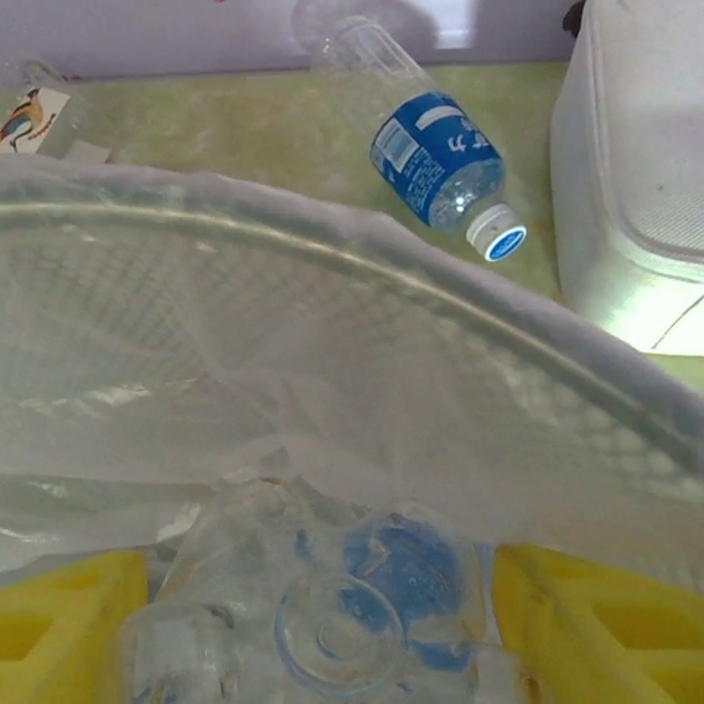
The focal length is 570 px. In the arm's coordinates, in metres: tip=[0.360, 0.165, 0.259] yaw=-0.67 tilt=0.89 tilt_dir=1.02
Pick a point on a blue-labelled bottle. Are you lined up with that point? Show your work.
Blue-labelled bottle: pixel (431, 154)
Going straight down, the gripper lands at: (388, 609)
Gap right in the picture ~ 0.048 m
Gap up in the picture ~ 0.254 m
Picture right, in the arm's axes = (cos(yaw), sin(yaw)) = (cos(-0.67), sin(-0.67)) = (0.784, -0.621)
Picture up, in the arm's axes = (-sin(yaw), cos(yaw)) = (0.621, 0.784)
Move = gap right * picture right + gap up * picture up = 0.048 * (0.784, -0.621) + 0.254 * (0.621, 0.784) = (0.195, 0.169) m
New position = tip + move = (0.360, 0.165) + (0.195, 0.169) = (0.555, 0.334) m
Distance to move = sqrt(0.195**2 + 0.169**2) = 0.258 m
Lined up (within 0.02 m)? 0.258 >= 0.02, so no
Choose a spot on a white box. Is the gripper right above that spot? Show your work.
White box: pixel (673, 162)
Going straight down, the gripper lands at: (388, 609)
Gap right in the picture ~ 0.164 m
Gap up in the picture ~ 0.202 m
Picture right, in the arm's axes = (cos(yaw), sin(yaw)) = (cos(-0.67), sin(-0.67)) = (0.784, -0.621)
Picture up, in the arm's axes = (-sin(yaw), cos(yaw)) = (0.621, 0.784)
Move = gap right * picture right + gap up * picture up = 0.164 * (0.784, -0.621) + 0.202 * (0.621, 0.784) = (0.254, 0.057) m
New position = tip + move = (0.360, 0.165) + (0.254, 0.057) = (0.614, 0.222) m
Distance to move = sqrt(0.254**2 + 0.057**2) = 0.260 m
Lined up (within 0.02 m)? 0.260 >= 0.02, so no
